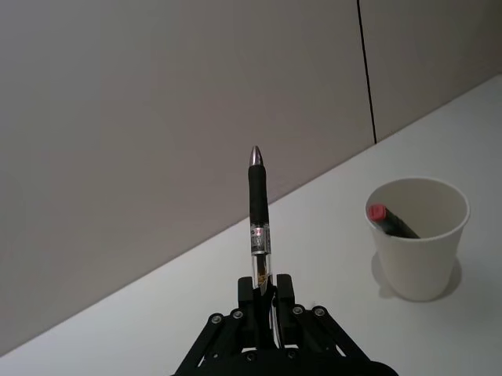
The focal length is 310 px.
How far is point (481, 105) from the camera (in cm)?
56.3
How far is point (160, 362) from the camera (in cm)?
35.3
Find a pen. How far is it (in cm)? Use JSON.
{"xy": [380, 215], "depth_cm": 24.2}
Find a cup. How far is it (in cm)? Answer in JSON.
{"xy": [433, 207], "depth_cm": 30.8}
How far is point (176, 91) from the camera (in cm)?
40.6
